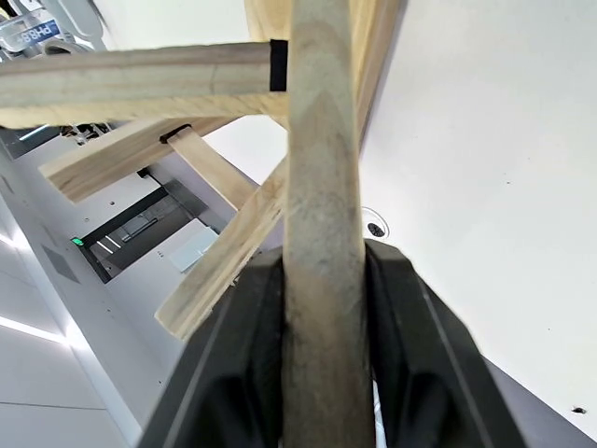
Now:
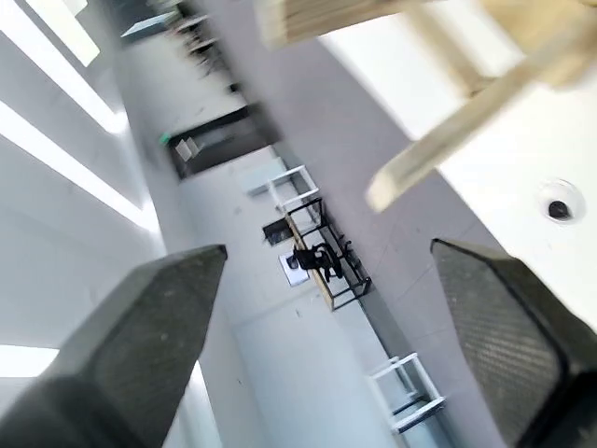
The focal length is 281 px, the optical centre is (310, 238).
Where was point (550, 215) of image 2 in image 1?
[372, 233]
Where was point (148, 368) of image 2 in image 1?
on the gripper
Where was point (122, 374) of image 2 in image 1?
on the gripper
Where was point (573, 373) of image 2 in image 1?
on the gripper
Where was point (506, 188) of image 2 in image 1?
hidden
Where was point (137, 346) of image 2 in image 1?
on the gripper
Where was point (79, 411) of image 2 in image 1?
on the gripper
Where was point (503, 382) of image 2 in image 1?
on the gripper
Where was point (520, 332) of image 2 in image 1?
on the gripper
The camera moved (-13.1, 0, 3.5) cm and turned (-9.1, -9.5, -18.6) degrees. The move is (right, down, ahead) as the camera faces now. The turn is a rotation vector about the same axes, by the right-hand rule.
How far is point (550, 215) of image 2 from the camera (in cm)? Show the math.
Same point in image 1: (372, 233)
Lens distortion: small
Without the rotation = (372, 233) rotated by (9.1, 9.5, 18.6) degrees = (429, 216)
Parallax in x = 429 − 550 = -121 px
Pixels from centre = 429 − 310 = 119 px
Depth = (focal length × move right − pixels from centre × move ahead) ÷ parallax = (281 × (-13.1) − 119 × 3.5) ÷ (-121) = (-3681.1 − 416.5) ÷ (-121) = -4097.6 ÷ (-121) = 33.9 cm
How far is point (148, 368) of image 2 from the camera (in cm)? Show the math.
Same point in image 1: it moves with the camera, so can't triangulate
Estimated depth ≈ 5.5 cm
